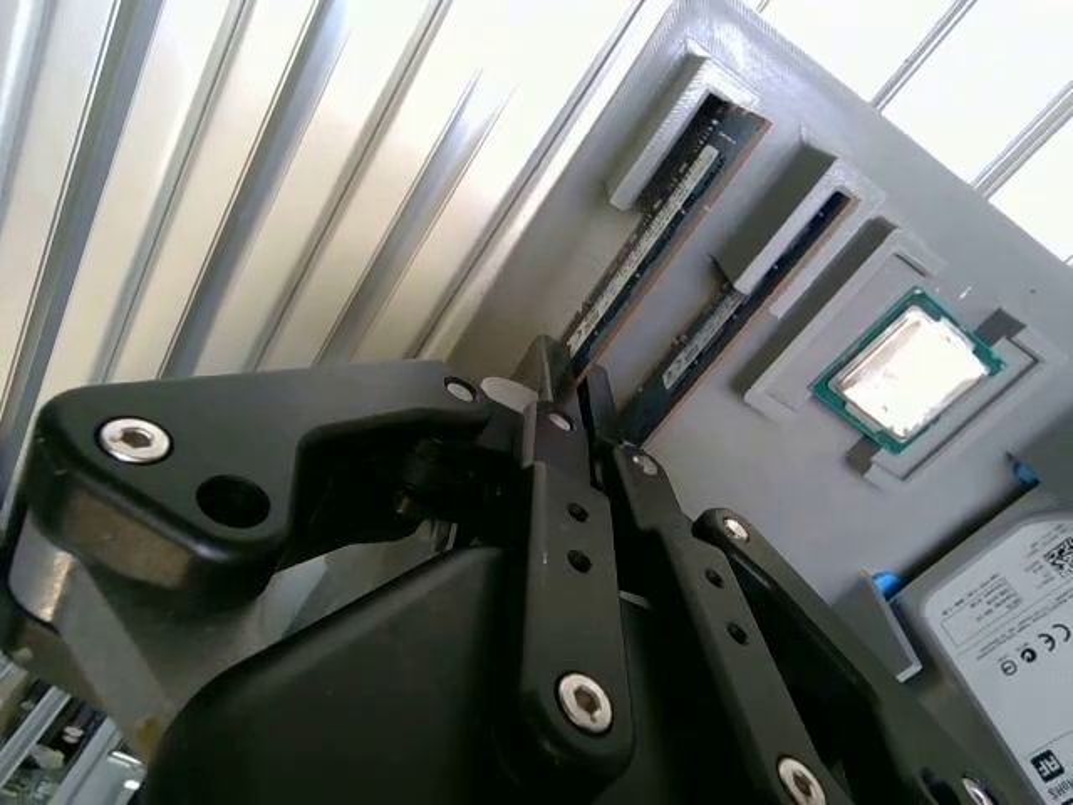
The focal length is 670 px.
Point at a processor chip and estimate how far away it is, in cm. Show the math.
Location: (914, 364)
Edge pixels: (854, 423), (959, 327)
Size in pixels = sqrt((959 - 854)^2 + (423 - 327)^2) = 142 px
Actual size: about 3.6 cm
Distance = focal length * actual size / size in pixels = 670 * 3.6 / 142 = 17.0 cm
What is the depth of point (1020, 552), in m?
0.193
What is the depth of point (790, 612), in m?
0.101
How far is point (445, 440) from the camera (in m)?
0.108
